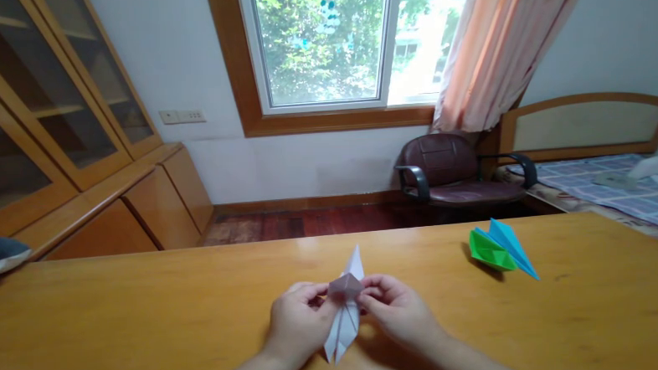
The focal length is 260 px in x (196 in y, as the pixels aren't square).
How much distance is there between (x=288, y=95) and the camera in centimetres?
543.8

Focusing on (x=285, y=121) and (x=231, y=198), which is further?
(x=231, y=198)

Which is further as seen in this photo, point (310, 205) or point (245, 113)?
point (310, 205)

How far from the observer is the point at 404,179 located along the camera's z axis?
170.3 cm

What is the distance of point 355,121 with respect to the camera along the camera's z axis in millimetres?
1741

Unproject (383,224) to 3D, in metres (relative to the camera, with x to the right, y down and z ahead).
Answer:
(0.382, 0.374, 1.851)

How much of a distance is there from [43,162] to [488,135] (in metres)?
2.202

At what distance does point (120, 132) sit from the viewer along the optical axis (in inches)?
46.78

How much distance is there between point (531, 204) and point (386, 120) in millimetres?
1036

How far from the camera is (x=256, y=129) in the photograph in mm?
1652

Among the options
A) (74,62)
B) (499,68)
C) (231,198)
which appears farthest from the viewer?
(231,198)

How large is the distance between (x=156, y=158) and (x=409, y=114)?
4.945ft

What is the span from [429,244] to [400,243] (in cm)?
5.8

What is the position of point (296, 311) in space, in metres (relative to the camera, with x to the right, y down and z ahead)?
(-0.038, 0.195, 0.278)

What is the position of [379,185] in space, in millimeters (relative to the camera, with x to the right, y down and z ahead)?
(356, 10, 1944)

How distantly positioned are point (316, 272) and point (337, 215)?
148.0 cm

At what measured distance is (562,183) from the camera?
1.502 meters

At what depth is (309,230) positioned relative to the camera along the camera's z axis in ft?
5.769

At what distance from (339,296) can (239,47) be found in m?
1.588

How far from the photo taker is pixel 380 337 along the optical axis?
0.329 m

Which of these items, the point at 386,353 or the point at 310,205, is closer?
the point at 386,353

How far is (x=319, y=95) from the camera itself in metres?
5.498

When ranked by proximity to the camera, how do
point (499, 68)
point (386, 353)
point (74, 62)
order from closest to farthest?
point (386, 353)
point (74, 62)
point (499, 68)
